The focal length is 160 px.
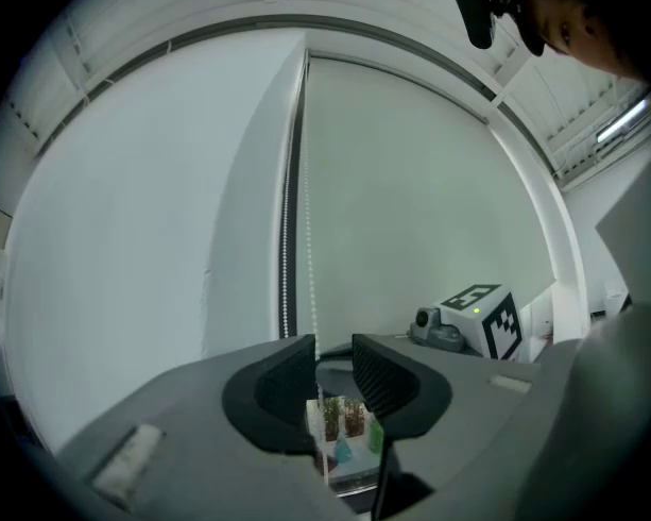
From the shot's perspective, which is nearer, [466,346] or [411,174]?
[466,346]

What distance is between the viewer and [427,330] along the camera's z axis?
0.455 feet

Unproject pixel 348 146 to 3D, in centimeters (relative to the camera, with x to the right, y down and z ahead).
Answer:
(5.5, -27.7, 33.6)

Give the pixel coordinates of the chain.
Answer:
[309, 255]

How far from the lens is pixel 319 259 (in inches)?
10.21

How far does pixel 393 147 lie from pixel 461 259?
329mm

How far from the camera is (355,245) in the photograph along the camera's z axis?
0.270 m

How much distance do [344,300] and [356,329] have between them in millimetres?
49

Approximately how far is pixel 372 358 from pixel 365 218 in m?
0.247

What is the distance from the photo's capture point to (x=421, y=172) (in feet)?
1.105

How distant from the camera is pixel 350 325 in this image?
0.775 feet

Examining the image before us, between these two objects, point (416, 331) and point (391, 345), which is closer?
point (391, 345)

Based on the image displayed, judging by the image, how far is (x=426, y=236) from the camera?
28.9 cm

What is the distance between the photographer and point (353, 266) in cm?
26.0

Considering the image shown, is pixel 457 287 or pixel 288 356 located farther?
pixel 457 287

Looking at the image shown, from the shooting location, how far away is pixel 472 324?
9.3 centimetres

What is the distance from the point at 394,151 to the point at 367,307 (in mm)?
389

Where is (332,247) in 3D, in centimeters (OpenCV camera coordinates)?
(1.2, -2.2, 26.6)
